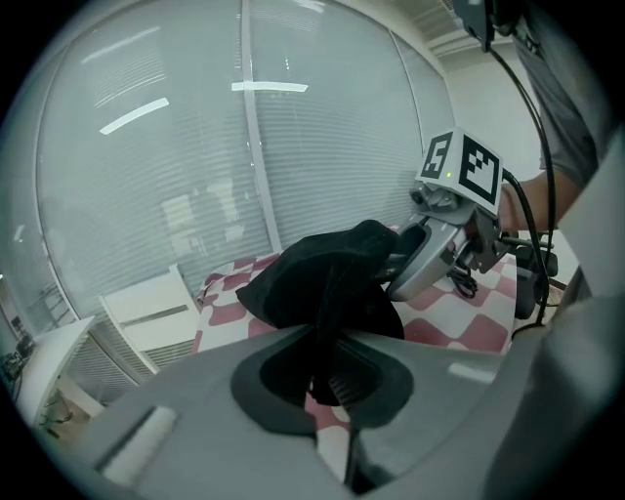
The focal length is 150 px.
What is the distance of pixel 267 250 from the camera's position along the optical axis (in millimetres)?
539

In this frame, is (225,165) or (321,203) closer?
(225,165)

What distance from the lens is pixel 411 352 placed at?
0.183 feet

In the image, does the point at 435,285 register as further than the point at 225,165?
No

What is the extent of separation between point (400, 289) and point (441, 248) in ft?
0.183

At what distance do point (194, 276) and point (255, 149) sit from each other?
1.591ft

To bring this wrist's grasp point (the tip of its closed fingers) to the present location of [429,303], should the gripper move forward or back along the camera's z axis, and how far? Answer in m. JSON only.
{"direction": "forward", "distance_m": 0.102}

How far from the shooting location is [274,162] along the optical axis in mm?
466

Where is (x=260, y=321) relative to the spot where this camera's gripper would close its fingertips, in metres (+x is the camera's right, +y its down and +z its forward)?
(-0.105, 0.073, 0.134)

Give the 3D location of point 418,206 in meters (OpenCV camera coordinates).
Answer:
(0.133, -0.058, 0.161)

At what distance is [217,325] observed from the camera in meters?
0.239

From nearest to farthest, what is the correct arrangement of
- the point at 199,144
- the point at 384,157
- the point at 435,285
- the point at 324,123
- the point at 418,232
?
the point at 418,232 → the point at 435,285 → the point at 199,144 → the point at 324,123 → the point at 384,157

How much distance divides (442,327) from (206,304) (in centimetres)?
47.7

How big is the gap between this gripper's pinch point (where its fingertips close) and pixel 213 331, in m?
0.247

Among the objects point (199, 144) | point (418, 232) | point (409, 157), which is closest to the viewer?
point (418, 232)

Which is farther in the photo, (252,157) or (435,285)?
(252,157)

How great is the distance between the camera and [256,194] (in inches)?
18.39

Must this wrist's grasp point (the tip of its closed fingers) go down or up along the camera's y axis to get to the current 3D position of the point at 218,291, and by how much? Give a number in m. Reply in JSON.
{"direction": "down", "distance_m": 0.054}

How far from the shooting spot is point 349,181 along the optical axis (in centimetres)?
61.0

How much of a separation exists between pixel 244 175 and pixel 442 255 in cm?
54.0

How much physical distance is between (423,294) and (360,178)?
22.92 inches

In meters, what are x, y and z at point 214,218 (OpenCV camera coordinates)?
(-0.331, -0.112, 0.430)

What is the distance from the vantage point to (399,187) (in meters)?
0.764

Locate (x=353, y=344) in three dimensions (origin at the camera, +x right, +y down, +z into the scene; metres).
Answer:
(0.023, 0.053, 0.075)

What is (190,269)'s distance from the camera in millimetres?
430

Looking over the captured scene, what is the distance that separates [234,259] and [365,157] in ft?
2.370

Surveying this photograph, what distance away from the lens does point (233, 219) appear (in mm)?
460
